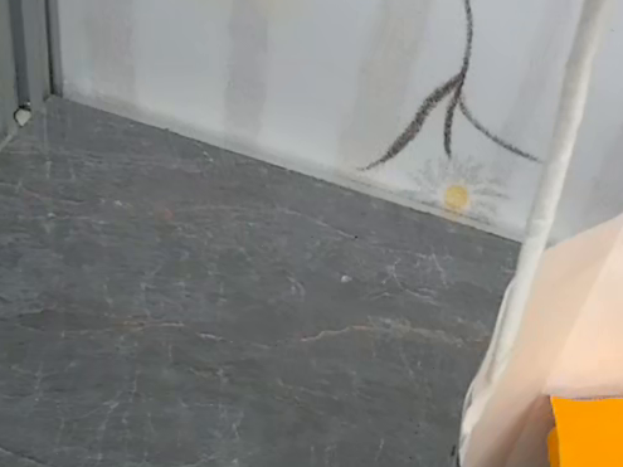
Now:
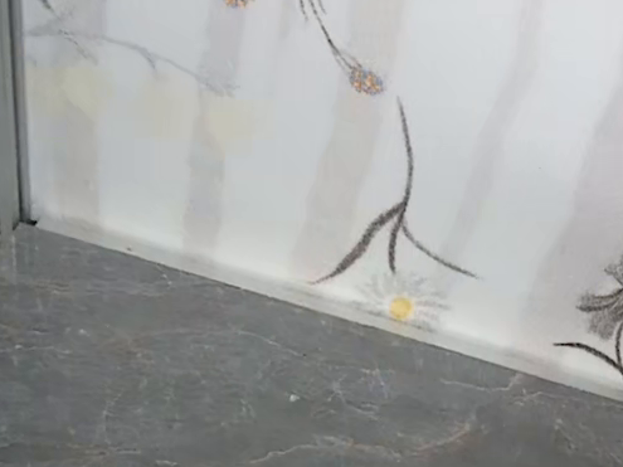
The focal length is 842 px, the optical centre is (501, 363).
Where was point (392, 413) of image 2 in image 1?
[451, 299]
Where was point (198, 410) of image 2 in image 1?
[243, 287]
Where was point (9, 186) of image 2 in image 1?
[39, 55]
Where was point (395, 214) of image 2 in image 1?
[452, 88]
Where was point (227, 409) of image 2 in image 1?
[274, 287]
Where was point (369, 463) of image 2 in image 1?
[428, 347]
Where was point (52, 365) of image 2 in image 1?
[86, 236]
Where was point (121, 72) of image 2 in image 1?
out of view
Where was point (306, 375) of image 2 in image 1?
[358, 257]
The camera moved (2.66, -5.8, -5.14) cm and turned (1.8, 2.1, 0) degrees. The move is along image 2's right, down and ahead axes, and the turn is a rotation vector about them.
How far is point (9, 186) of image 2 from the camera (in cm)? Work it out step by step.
Same point in image 1: (39, 55)
Lens distortion: small, but non-square pixels can throw off triangulation
Depth by eye ≈ 62.5 cm
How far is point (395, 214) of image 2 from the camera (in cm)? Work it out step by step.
Same point in image 1: (452, 88)
Lens distortion: small, but non-square pixels can throw off triangulation
Depth by eye ≈ 66.9 cm
